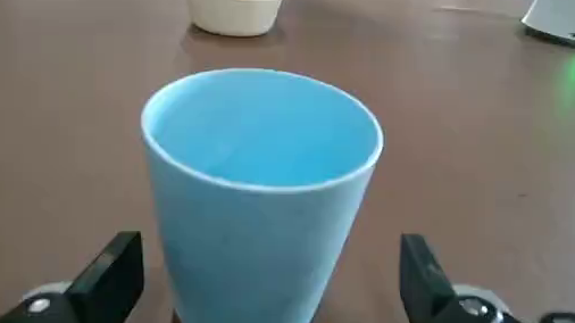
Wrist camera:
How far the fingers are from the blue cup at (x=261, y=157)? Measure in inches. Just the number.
1.4
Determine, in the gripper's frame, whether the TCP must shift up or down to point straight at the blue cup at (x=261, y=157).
up
